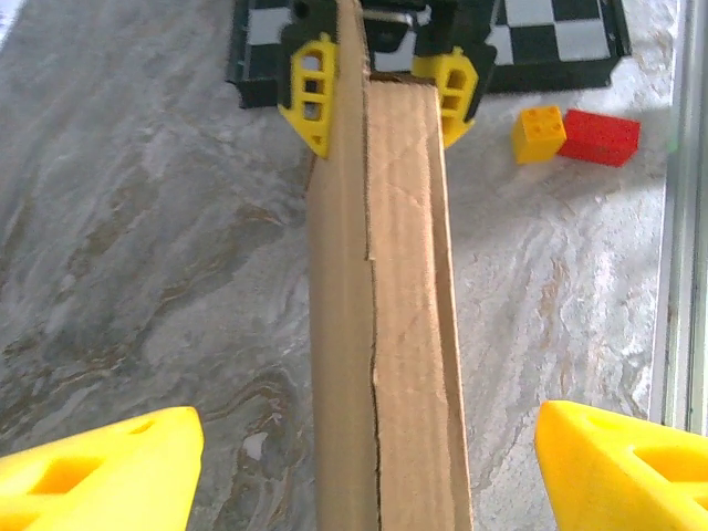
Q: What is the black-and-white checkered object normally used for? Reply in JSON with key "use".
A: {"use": "playing board games such as chess or checkers"}
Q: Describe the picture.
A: Yellow-tipped grippers surround a long cardboard piece on a grey marbled surface, with a checkered board and two small coloured blocks behind it.
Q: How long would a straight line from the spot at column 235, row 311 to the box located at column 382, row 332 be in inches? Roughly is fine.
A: Looks like 9 inches.
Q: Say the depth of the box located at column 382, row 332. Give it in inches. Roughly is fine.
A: Looks like 7 inches.
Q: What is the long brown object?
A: It is a long piece of folded cardboard, like a narrow box.
